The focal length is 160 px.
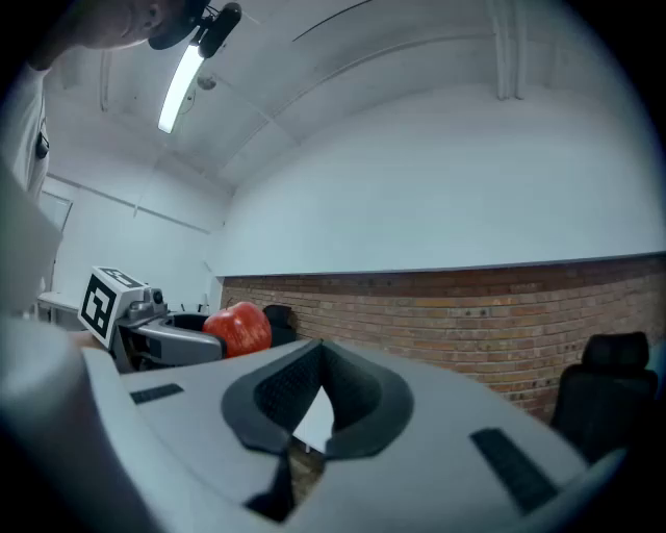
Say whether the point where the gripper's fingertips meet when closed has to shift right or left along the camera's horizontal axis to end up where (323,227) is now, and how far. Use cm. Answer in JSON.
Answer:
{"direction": "left", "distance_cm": 4.3}

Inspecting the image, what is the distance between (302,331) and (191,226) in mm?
2336

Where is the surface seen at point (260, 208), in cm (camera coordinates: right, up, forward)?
(-81.6, 67.5, 171.0)

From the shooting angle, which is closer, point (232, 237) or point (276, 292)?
point (276, 292)

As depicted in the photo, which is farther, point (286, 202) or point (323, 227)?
point (286, 202)

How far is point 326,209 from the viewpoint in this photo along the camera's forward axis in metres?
1.14

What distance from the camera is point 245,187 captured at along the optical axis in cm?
221.4

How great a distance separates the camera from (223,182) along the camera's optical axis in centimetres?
231.5

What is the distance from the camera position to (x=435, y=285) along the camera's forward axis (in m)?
0.78

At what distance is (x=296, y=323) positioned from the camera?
1.24 metres

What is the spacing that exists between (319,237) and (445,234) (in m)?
0.79

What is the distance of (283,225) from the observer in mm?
1383

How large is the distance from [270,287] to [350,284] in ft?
2.86

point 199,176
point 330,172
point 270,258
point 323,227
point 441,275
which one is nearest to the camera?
point 441,275

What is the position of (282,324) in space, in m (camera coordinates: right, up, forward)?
(-0.366, -0.449, 1.147)

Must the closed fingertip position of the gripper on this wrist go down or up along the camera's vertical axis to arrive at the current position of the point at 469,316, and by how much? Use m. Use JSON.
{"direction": "down", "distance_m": 0.214}

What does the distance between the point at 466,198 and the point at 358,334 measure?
1.02 m

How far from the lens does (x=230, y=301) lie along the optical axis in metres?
1.94

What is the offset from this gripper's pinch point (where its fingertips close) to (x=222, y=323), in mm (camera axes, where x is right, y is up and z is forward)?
(-110, -9, 40)

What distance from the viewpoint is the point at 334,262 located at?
3.290 ft

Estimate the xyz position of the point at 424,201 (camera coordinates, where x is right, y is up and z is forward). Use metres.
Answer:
(0.528, 0.363, 0.773)

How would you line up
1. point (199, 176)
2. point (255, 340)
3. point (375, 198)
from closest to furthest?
point (255, 340) < point (375, 198) < point (199, 176)

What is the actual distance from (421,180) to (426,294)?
0.67 metres

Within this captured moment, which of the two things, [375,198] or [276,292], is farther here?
[276,292]

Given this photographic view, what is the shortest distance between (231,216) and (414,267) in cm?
262.6

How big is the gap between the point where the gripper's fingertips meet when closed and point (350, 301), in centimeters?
96.1

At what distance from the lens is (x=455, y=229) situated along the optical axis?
0.66 metres
